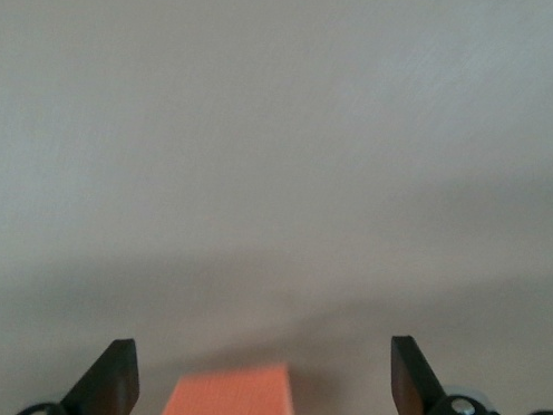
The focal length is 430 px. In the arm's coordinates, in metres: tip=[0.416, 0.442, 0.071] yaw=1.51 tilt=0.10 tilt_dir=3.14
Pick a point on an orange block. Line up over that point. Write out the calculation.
Orange block: pixel (222, 407)
Going straight down, the gripper lands at: (274, 290)
Error right in the image ≈ -0.022 m
Error up in the image ≈ -0.043 m
Image right, in the arm's axes = (cos(yaw), sin(yaw)) = (cos(1.51), sin(1.51)) = (0.061, 0.998)
Image up, in the arm's axes = (-sin(yaw), cos(yaw)) = (-0.998, 0.061)
Move = error right * image right + error up * image up = -0.022 * (0.061, 0.998) + (-0.043) * (-0.998, 0.061) = (0.042, -0.025) m
Goal = tip + move = (0.416, 0.442) + (0.042, -0.025) = (0.458, 0.417) m
Length of the move = sqrt(0.042^2 + (-0.025)^2) = 0.049 m
Already lined up (within 0.02 m)? 0.049 >= 0.02, so no
